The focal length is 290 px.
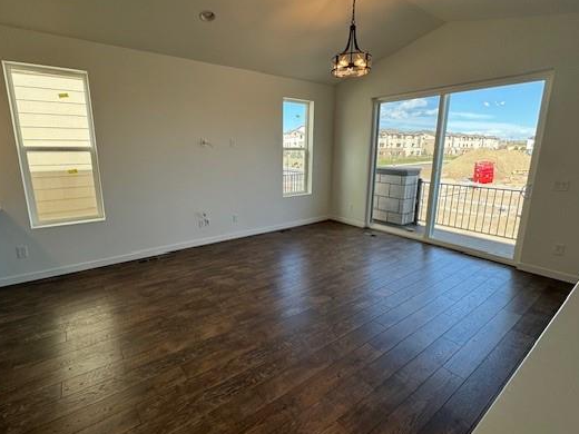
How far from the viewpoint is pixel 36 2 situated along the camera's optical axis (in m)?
2.45

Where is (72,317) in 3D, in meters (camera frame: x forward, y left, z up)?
(2.50, 1.92, -0.89)

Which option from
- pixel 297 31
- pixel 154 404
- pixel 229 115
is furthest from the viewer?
pixel 229 115

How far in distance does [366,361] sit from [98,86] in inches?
152

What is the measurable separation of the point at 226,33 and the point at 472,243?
178 inches

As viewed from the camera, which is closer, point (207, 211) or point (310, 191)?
point (207, 211)

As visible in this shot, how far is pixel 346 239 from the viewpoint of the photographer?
4.79 m

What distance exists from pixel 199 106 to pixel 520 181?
4306 millimetres

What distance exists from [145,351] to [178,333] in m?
0.28

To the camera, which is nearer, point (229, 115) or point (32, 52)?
point (32, 52)

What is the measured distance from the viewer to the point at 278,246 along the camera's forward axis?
175 inches

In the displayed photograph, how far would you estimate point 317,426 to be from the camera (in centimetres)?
162

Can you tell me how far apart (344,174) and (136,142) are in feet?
12.1

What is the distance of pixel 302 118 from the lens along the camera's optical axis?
211 inches

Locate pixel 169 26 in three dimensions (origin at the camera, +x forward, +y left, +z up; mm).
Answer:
(3080, 1328, 2111)

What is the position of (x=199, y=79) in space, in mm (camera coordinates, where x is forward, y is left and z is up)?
(3911, 1250, 1909)

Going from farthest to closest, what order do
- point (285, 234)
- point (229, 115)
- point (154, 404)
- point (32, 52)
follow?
1. point (285, 234)
2. point (229, 115)
3. point (32, 52)
4. point (154, 404)

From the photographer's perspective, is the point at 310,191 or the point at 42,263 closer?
the point at 42,263

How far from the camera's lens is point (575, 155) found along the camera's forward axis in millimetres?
3271

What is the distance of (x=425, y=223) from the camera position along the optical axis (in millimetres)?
4703

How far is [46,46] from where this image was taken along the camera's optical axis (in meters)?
2.82

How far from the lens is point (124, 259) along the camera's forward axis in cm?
372

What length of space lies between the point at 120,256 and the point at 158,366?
86.9 inches
